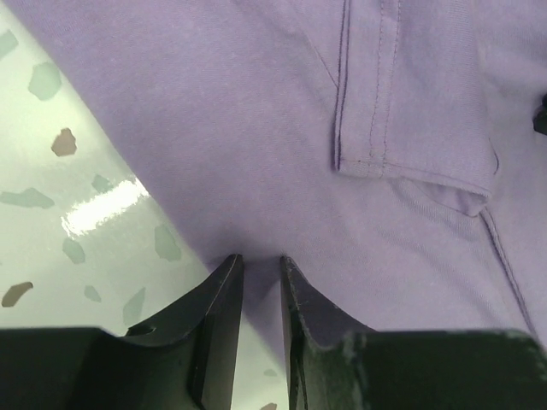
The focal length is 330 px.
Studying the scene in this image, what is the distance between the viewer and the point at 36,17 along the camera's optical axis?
11.6cm

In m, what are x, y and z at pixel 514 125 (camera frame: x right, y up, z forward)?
(0.117, 0.041, 0.164)

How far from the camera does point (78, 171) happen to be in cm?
13.0

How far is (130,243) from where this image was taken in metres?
0.140

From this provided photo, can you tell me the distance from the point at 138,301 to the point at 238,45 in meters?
0.115

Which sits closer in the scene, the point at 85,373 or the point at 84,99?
the point at 85,373

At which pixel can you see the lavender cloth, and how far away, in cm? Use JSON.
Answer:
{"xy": [256, 111], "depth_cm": 13.6}

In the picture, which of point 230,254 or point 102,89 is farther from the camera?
point 230,254

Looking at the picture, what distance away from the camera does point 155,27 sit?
0.123 metres

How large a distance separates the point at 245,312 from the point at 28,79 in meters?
0.127

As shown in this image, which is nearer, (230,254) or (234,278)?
(234,278)

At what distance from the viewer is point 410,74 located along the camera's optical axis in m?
0.135

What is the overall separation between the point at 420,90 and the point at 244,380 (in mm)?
155

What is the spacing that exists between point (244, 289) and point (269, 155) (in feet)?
0.201

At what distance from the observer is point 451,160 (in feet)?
0.460

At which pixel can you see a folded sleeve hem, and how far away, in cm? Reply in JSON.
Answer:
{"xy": [367, 86], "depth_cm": 13.7}

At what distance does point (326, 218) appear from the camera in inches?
5.89

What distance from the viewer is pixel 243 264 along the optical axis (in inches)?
5.78

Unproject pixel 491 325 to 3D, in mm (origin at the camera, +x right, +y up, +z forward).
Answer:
(119, -65, 184)
